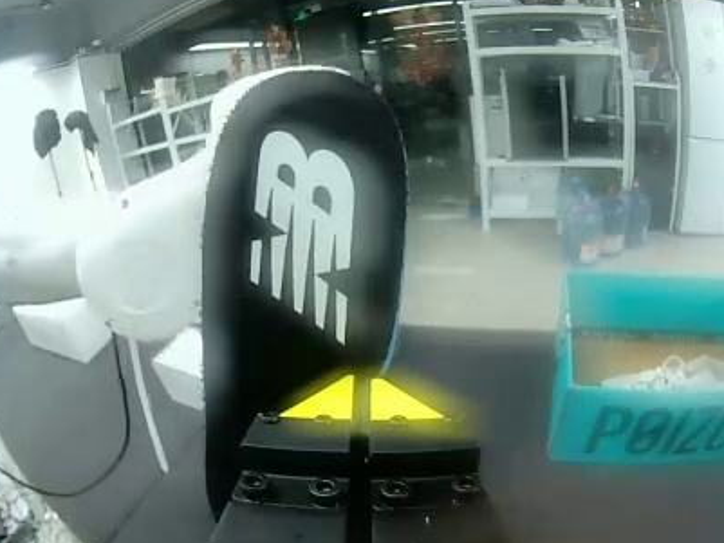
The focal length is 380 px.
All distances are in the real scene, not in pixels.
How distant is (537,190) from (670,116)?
1.272 metres

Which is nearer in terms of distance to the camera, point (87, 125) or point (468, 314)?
point (468, 314)

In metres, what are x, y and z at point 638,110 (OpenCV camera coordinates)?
(2.012, -1.112, 2.046)

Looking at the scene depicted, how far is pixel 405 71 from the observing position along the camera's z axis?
9.939ft

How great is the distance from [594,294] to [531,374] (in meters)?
0.181

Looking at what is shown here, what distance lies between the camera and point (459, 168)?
3.335 m

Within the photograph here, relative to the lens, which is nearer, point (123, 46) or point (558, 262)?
point (558, 262)

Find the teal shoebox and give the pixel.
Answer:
[670, 388]

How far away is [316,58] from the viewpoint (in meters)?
3.222

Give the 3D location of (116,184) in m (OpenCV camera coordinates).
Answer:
(-3.164, -1.038, 4.080)

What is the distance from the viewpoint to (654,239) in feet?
7.564

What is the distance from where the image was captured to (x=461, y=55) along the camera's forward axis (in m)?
2.754

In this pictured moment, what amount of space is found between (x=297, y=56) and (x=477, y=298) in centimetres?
276.5

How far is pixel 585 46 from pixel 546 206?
129.4cm

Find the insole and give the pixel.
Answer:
(307, 271)

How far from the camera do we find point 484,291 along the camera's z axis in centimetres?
221.3

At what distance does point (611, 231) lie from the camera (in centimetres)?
212.6

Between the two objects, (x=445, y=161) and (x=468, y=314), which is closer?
(x=468, y=314)

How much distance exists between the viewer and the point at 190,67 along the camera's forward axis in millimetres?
3754
